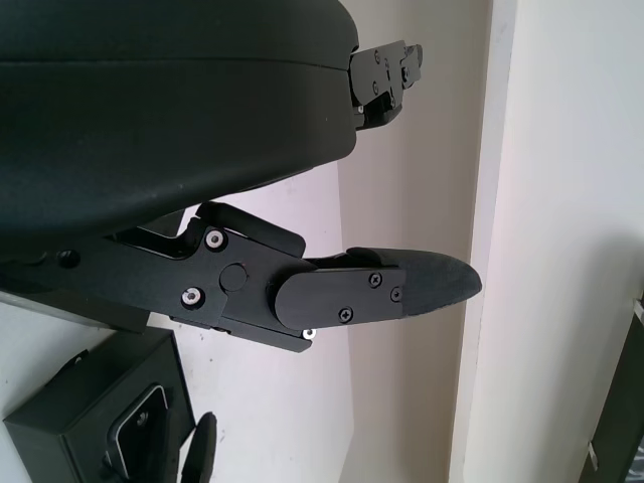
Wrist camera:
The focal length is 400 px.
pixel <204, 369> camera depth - 13 in
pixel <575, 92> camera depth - 18 in
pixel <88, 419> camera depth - 7 in
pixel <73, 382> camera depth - 8 in
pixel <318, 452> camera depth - 26 in
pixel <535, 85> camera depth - 18 in
